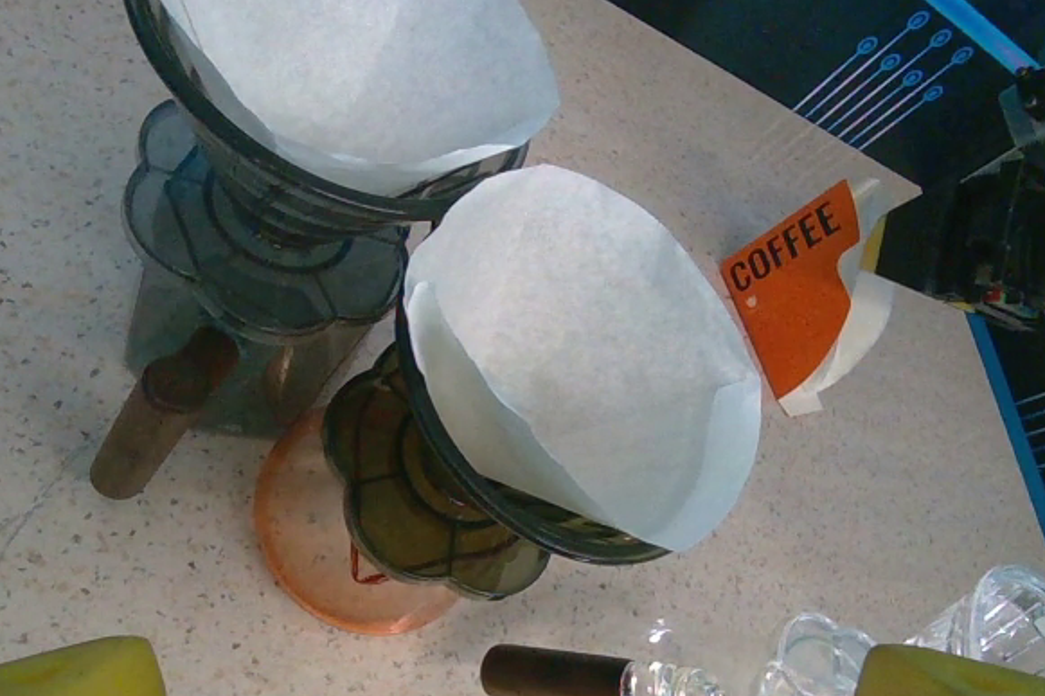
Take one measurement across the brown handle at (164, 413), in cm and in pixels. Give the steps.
Physical size: about 1.9 cm
Edge pixels: (133, 391), (186, 430)
Size in the image = sqrt((186 - 133)^2 + (430 - 391)^2) = 66 px
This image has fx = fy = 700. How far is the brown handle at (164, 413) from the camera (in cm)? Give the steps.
Depth = focal length * physical size / size in the image = 700 * 1.9 / 66 = 20.2 cm
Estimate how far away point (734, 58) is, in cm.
66.8
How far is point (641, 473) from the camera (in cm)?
20.0
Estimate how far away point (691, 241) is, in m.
0.536
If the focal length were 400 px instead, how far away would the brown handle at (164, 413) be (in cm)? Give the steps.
Depth = focal length * physical size / size in the image = 400 * 1.9 / 66 = 11.5 cm
